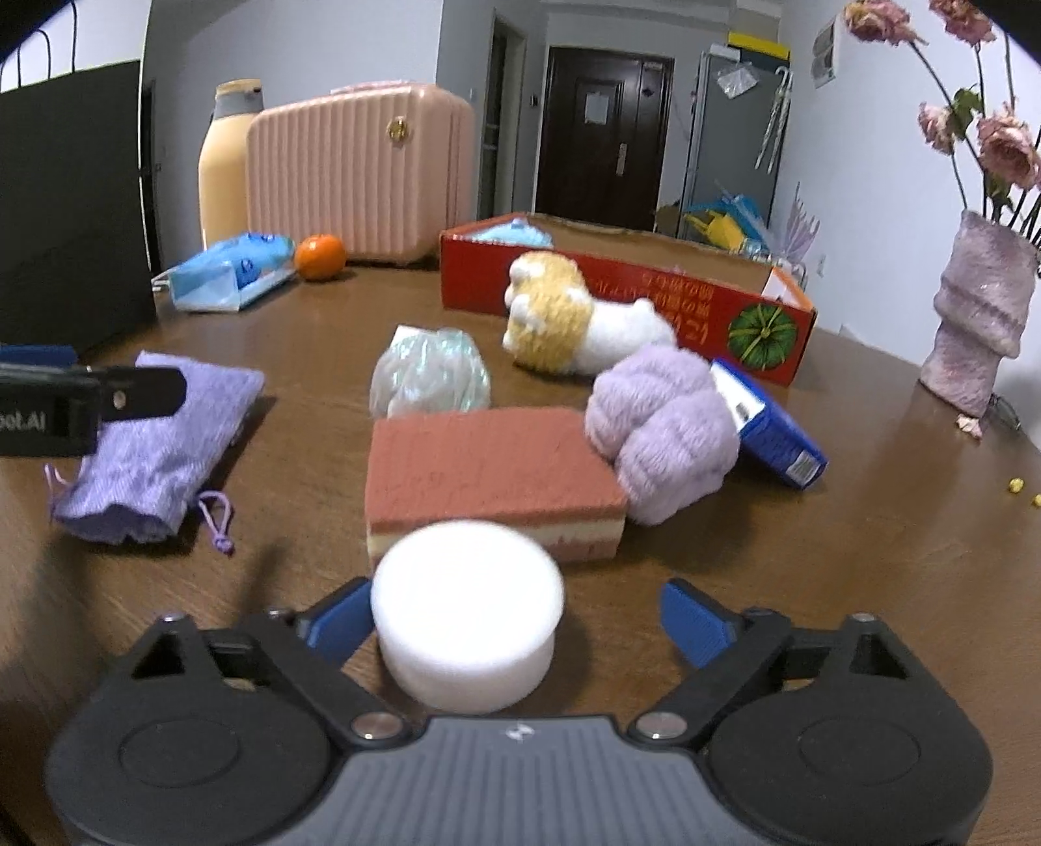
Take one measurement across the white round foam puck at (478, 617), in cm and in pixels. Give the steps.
Physical size ≈ 4.8 cm
Edge pixels: (372, 612), (560, 622)
Size in pixels = √((560 − 372)² + (622 − 612)²) = 188 px
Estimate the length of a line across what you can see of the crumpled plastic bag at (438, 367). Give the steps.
Physical size ≈ 5.7 cm
Edge pixels: (372, 373), (484, 363)
Size in pixels = √((484 − 372)² + (373 − 363)²) = 112 px
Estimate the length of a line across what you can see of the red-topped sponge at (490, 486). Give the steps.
Physical size ≈ 9.6 cm
Edge pixels: (364, 489), (619, 483)
Size in pixels = √((619 − 364)² + (489 − 483)²) = 255 px
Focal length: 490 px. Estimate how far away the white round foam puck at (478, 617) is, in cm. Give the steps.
Distance = focal length × physical size / size in pixels = 490 × 4.8 / 188 = 12.5 cm
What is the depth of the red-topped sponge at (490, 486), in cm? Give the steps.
Distance = focal length × physical size / size in pixels = 490 × 9.6 / 255 = 18.4 cm
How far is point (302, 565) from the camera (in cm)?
17.9
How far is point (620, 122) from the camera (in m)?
3.598
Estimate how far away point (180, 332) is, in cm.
37.9
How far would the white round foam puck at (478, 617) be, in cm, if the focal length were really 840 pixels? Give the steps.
Distance = focal length × physical size / size in pixels = 840 × 4.8 / 188 = 21.4 cm
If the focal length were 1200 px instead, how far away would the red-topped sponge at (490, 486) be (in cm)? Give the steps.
Distance = focal length × physical size / size in pixels = 1200 × 9.6 / 255 = 45.2 cm
